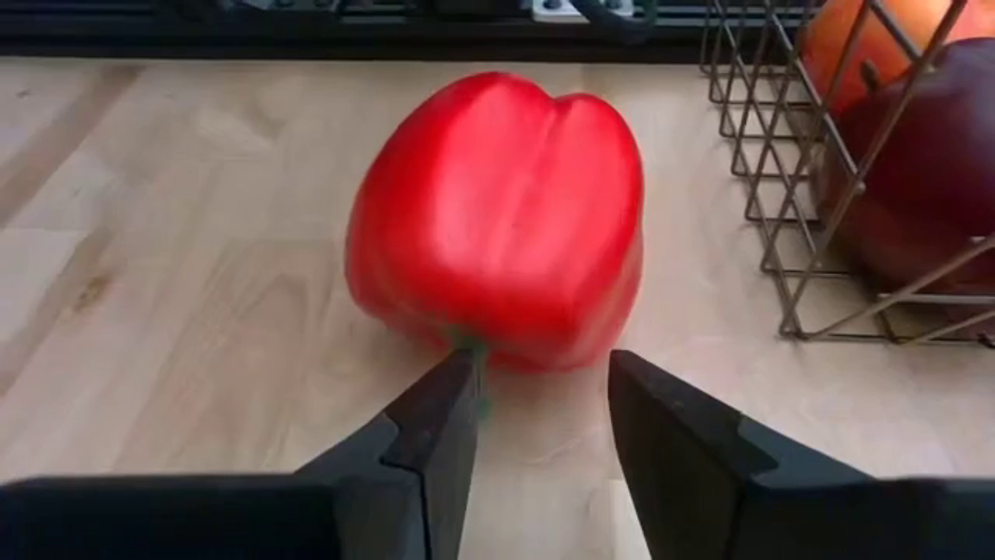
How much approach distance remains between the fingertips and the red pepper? 0.4 in
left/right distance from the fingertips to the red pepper 0.5 in left
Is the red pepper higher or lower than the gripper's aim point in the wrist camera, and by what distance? 1.0 in up
